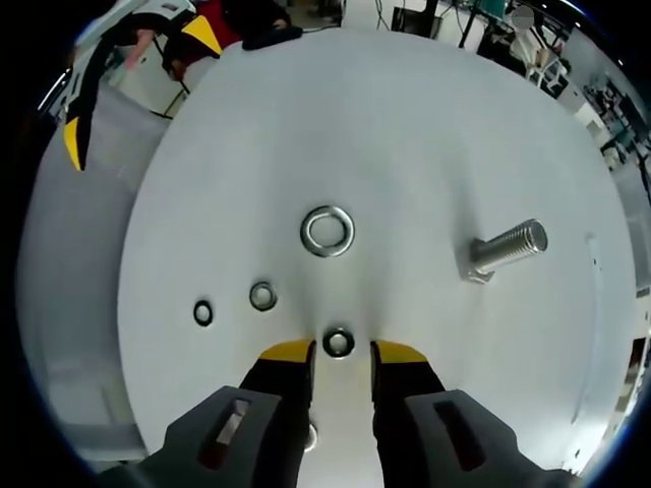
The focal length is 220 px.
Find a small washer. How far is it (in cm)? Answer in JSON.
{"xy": [338, 342], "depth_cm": 12.1}
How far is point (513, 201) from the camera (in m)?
0.14
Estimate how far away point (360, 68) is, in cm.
19.7
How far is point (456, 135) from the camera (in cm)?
16.4
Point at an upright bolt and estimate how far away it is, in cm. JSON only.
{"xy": [504, 249], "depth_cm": 8.9}
